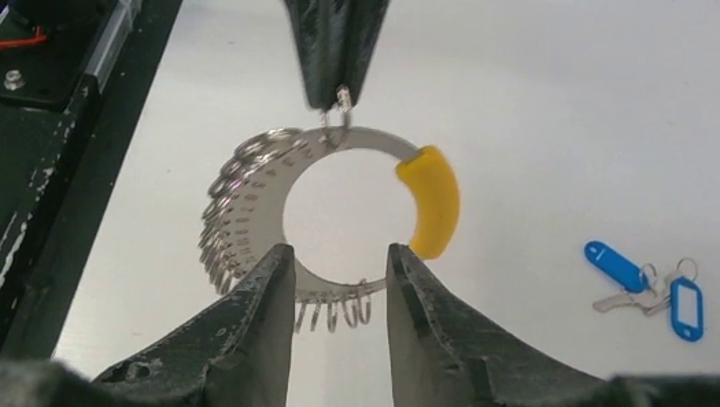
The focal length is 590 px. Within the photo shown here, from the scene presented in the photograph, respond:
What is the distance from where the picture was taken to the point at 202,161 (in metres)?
0.41

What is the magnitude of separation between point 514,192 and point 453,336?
374mm

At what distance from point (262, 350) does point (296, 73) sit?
416 millimetres

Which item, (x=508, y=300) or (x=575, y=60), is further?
(x=575, y=60)

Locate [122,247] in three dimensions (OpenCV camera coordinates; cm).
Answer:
(-14.6, 2.7, 35.9)

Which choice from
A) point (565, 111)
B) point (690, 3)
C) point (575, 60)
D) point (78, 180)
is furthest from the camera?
point (690, 3)

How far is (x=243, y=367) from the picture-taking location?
78mm

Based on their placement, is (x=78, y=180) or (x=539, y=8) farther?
(x=539, y=8)

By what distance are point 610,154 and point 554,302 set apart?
0.16 meters

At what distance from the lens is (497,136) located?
48.1 centimetres

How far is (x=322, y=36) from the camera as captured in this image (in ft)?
0.49

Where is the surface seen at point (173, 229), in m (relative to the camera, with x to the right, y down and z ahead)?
(-0.119, 0.017, 0.374)

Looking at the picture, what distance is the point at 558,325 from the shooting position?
0.39 m

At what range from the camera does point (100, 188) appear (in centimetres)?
39.3

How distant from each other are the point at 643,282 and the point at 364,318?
0.671ft

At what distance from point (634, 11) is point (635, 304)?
0.37 m

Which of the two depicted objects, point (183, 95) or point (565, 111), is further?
point (565, 111)

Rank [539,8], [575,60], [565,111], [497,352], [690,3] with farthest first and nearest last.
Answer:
1. [690,3]
2. [539,8]
3. [575,60]
4. [565,111]
5. [497,352]

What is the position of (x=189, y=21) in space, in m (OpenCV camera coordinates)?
(-0.145, -0.155, 0.493)

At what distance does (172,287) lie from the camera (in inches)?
13.80

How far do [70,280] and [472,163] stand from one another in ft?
0.96

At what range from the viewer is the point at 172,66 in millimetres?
459

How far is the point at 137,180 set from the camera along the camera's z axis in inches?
15.37
